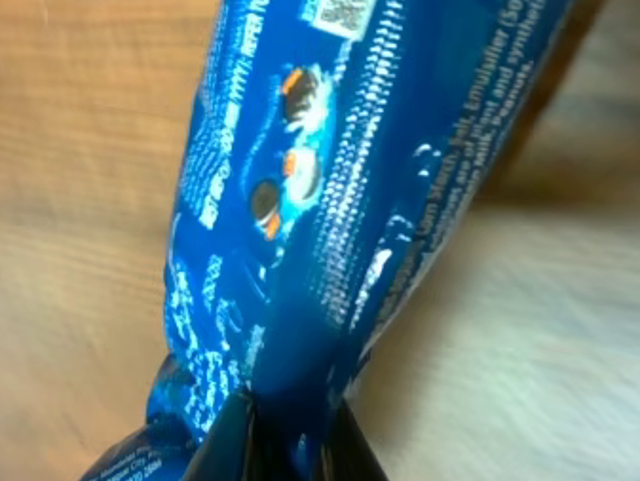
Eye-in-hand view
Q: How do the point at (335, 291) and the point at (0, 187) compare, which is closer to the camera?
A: point at (335, 291)
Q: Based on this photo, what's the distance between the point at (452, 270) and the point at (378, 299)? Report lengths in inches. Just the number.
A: 2.1
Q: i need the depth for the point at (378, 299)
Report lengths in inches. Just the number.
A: 3.0
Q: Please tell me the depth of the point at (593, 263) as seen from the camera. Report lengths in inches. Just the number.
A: 4.5
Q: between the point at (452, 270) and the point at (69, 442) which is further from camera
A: point at (69, 442)
